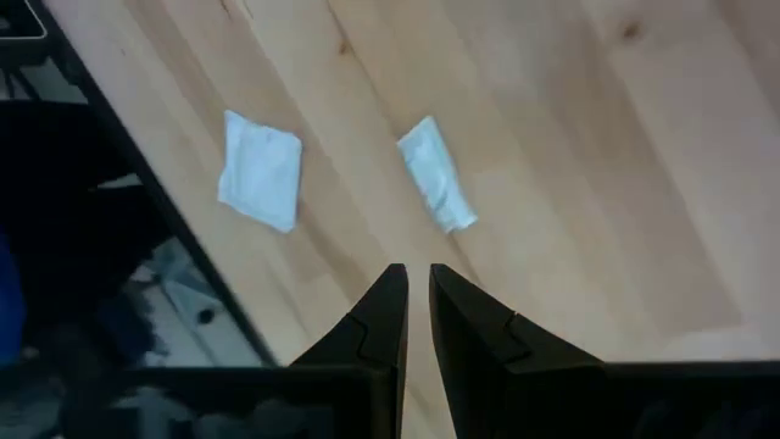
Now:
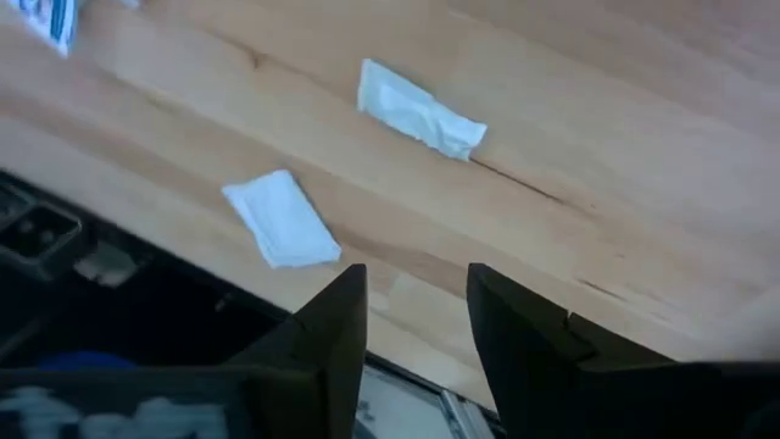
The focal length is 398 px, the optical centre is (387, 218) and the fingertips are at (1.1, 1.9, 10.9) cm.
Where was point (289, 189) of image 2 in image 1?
[288, 153]
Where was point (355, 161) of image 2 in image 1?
[361, 173]
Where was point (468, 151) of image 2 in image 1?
[452, 227]
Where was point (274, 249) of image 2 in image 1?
[235, 190]
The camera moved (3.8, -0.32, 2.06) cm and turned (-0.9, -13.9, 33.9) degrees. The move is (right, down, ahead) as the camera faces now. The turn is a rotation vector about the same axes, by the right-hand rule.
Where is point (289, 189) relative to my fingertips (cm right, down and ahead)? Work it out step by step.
In image 1: (288, 153)
Lens distortion: small
Without the rotation = (288, 153) rotated by (0.9, 13.9, -33.9) degrees = (361, 186)
Shift in x = 361 − 289 = 72 px
Pixels from centre = 361 − 387 = -26 px
Depth = (focal length × move right − pixels from centre × move ahead) / shift = (398 × 3.8 − (-26) × 2.06) / 72 = (1512.4 − (-53.56)) / 72 = 1565.96 / 72 = 21.7 cm
Right of the camera = (x − centre x) × depth / focal length = (289 − 387) × 21.7 / 398 = -5.3 cm
Down from the camera = (y − centre y) × depth / focal length = (189 − 218) × 21.7 / 398 = -1.6 cm
From the fingertips = (right, down, depth) − fingertips = (-5.3, -1.6, 21.7) − (1.1, 1.9, 10.9) = (-6.4, -3.5, 10.8) cm
Between the fingers? no
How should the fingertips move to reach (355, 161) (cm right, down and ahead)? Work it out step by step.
In image 1: (361, 173)
Lens distortion: small
Without the rotation = (361, 173) rotated by (0.9, 13.9, -33.9) degrees = (430, 161)
Shift in x = 430 − 355 = 75 px
Pixels from centre = 430 − 387 = 43 px
Depth = (focal length × move right − pixels from centre × move ahead) / shift = (398 × 3.8 − 43 × 2.06) / 75 = (1512.4 − 88.58) / 75 = 1423.82 / 75 = 19.0 cm
Right of the camera = (x − centre x) × depth / focal length = (355 − 387) × 19.0 / 398 = -1.5 cm
Down from the camera = (y − centre y) × depth / focal length = (161 − 218) × 19.0 / 398 = -2.7 cm
From the fingertips = (right, down, depth) − fingertips = (-1.5, -2.7, 19.0) − (1.1, 1.9, 10.9) = (-2.6, -4.6, 8.1) cm
Between the fingers? no
